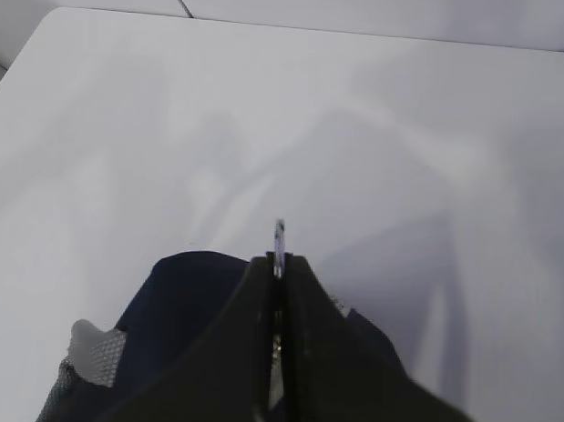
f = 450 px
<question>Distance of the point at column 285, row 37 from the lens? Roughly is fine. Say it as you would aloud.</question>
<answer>forty-eight centimetres</answer>
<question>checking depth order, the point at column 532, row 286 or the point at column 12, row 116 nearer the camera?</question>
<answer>the point at column 532, row 286</answer>
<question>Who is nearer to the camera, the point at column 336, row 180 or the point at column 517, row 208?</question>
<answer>the point at column 517, row 208</answer>
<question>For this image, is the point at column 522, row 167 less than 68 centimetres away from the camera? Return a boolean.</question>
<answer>true</answer>
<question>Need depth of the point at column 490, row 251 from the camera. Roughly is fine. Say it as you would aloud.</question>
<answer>thirty-three centimetres</answer>
